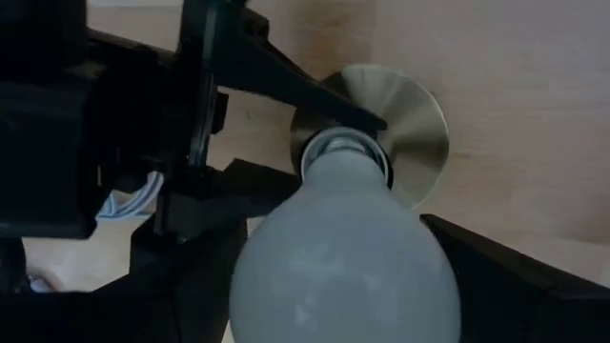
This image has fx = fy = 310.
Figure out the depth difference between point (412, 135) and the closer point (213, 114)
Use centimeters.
About 3.6 cm
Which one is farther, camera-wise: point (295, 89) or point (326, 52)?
Point (326, 52)
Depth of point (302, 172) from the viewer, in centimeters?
About 13.1 cm
